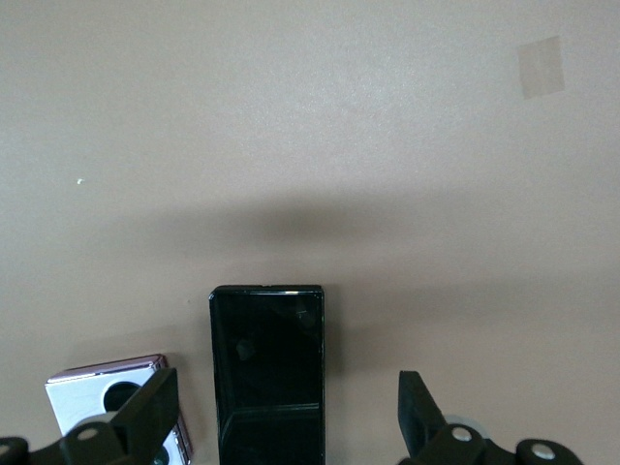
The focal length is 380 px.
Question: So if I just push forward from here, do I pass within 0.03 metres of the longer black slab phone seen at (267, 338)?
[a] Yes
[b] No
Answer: a

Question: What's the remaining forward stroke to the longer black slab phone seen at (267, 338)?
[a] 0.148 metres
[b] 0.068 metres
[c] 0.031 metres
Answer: b

